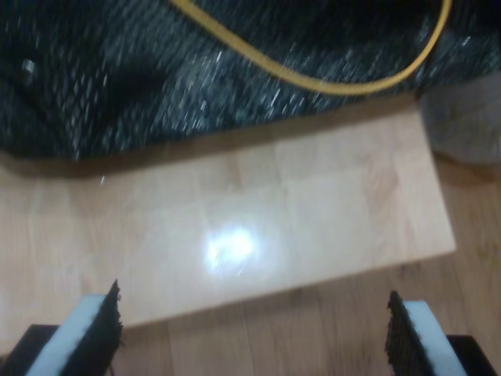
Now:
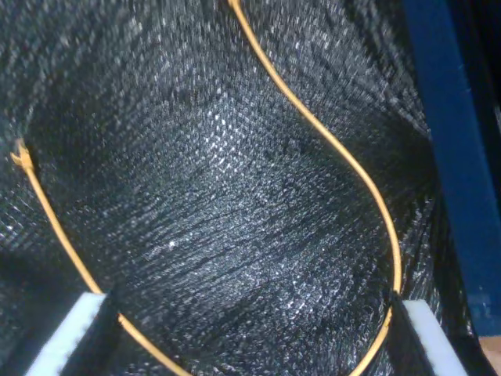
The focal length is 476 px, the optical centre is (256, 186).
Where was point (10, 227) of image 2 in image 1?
out of view
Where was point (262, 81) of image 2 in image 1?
out of view
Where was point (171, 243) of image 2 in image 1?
out of view
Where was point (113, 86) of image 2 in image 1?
out of view
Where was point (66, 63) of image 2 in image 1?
out of view
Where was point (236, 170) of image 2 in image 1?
out of view
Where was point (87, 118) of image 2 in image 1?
out of view
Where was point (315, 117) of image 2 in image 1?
out of view
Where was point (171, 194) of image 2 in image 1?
out of view
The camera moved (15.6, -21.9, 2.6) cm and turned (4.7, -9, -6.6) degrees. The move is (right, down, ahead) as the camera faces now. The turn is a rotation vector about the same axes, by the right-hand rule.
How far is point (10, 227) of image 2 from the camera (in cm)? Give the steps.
In image 1: out of view, so can't triangulate
Depth by eye ≈ 45.9 cm
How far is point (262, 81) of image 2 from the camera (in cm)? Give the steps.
In image 1: out of view, so can't triangulate
Depth by eye ≈ 51.4 cm
